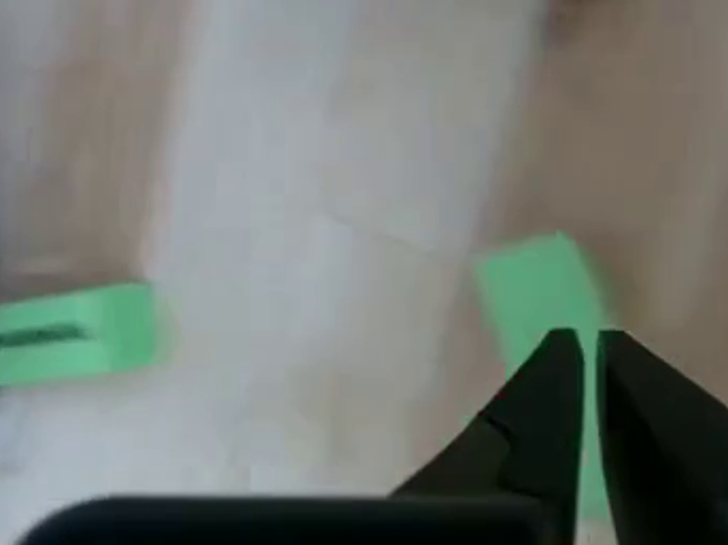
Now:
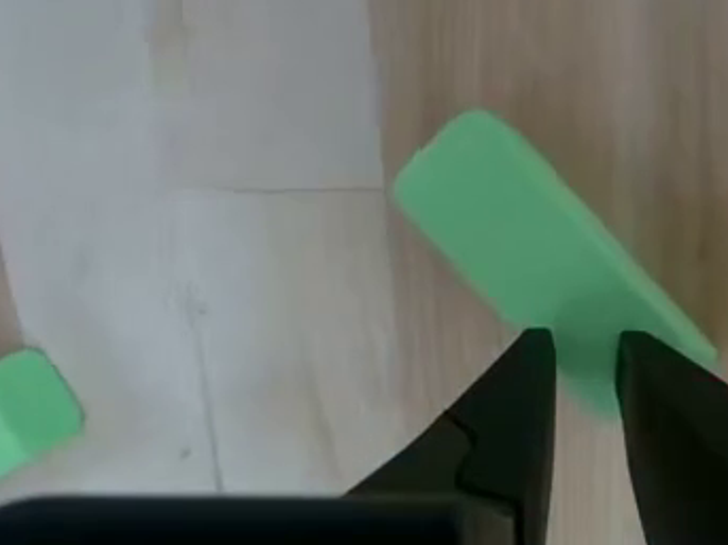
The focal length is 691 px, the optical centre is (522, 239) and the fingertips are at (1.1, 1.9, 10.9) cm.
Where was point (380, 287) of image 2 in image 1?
[435, 334]
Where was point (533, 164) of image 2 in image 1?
[585, 285]
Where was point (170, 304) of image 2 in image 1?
[271, 290]
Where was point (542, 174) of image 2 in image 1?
[589, 295]
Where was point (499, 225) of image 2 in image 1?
[543, 323]
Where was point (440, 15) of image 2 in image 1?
[555, 147]
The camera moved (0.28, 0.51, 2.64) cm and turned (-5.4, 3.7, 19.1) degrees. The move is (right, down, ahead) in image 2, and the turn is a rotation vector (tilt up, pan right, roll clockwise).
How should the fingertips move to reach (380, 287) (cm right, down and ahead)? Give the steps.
Same point in image 1: (435, 334)
Lens distortion: small
With the camera's turn undone = (435, 334) rotated by (5.4, -3.7, -19.1) degrees = (416, 300)
Shift in x = 416 − 380 = 36 px
Pixels from centre = 416 − 522 = -106 px
Depth = (focal length × move right − pixels from centre × move ahead) ÷ shift = (691 × 0.28 − (-106) × 2.64) ÷ 36 = (193.48 − (-279.84)) ÷ 36 = 473.32 ÷ 36 = 13.1 cm
Right of the camera = (x − centre x) × depth ÷ focal length = (380 − 522) × 13.1 ÷ 691 = -2.7 cm
Down from the camera = (y − centre y) × depth ÷ focal length = (287 − 239) × 13.1 ÷ 691 = 0.9 cm
From the fingertips = (right, down, depth) − fingertips = (-2.7, 0.9, 13.1) − (1.1, 1.9, 10.9) = (-3.8, -1.0, 2.2) cm
Would closing now pinch that exact spot? no
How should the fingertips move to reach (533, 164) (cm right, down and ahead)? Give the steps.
Same point in image 1: (585, 285)
Lens distortion: small
With the camera's turn undone = (585, 285) rotated by (5.4, -3.7, -19.1) degrees = (542, 205)
Shift in y = 205 − 164 = 41 px
Pixels from centre = 205 − 239 = -34 px
Depth = (focal length × move down − pixels from centre × move ahead) ÷ shift = (691 × 0.51 − (-34) × 2.64) ÷ 41 = (352.41 − (-89.76)) ÷ 41 = 442.17 ÷ 41 = 10.8 cm
Right of the camera = (x − centre x) × depth ÷ focal length = (533 − 522) × 10.8 ÷ 691 = 0.2 cm
Down from the camera = (y − centre y) × depth ÷ focal length = (164 − 239) × 10.8 ÷ 691 = -1.2 cm
From the fingertips = (right, down, depth) − fingertips = (0.2, -1.2, 10.8) − (1.1, 1.9, 10.9) = (-0.9, -3.1, -0.1) cm
Would closing now pinch that exact spot? no
